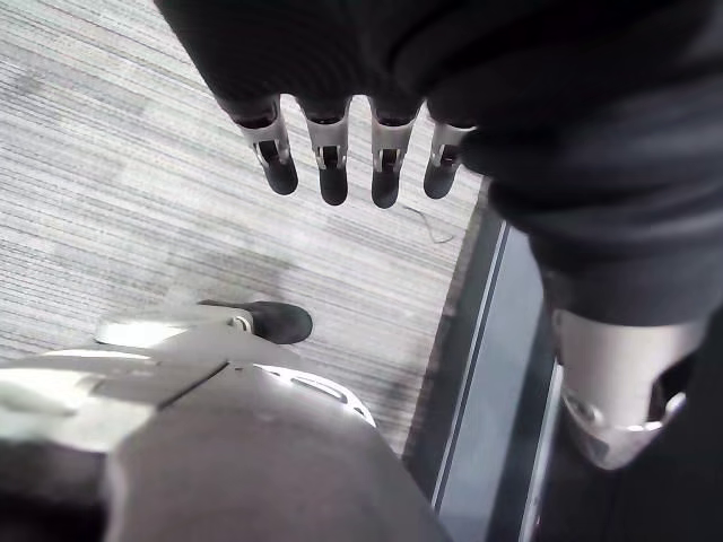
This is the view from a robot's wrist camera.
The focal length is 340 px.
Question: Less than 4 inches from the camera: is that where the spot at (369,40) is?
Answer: yes

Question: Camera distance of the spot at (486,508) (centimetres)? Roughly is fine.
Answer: 53 centimetres

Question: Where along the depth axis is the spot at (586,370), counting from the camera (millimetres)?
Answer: 82 millimetres

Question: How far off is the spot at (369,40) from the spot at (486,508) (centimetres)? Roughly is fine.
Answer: 64 centimetres

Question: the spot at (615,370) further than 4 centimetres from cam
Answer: yes

